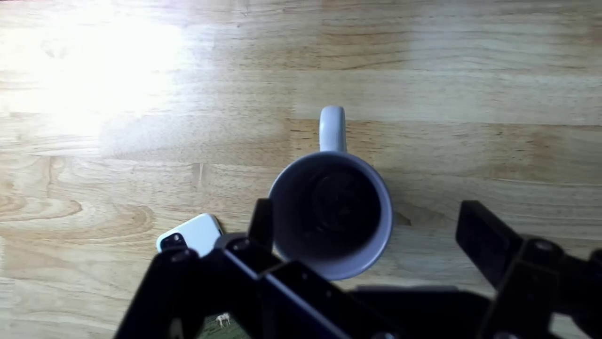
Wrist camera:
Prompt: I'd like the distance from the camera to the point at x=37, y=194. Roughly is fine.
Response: 42 cm

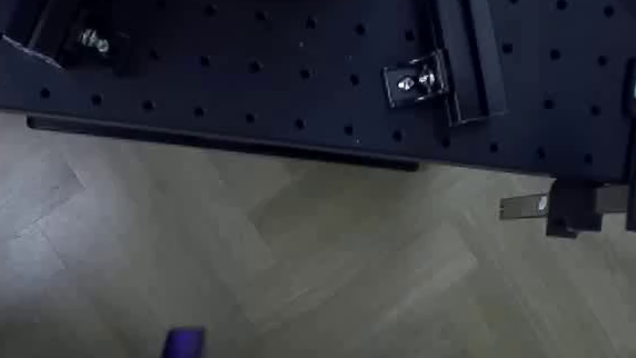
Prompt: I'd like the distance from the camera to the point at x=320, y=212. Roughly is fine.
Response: 136 cm

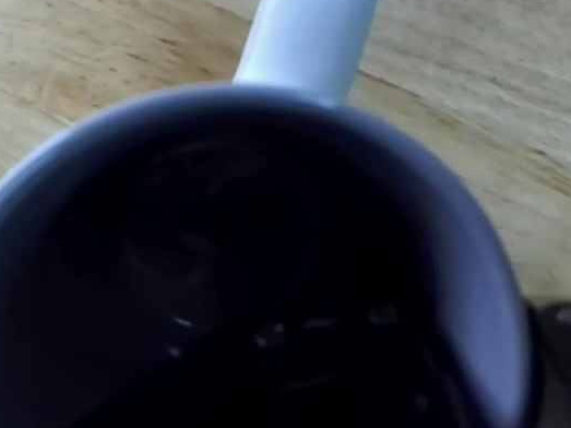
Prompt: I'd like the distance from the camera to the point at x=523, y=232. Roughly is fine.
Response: 27 cm

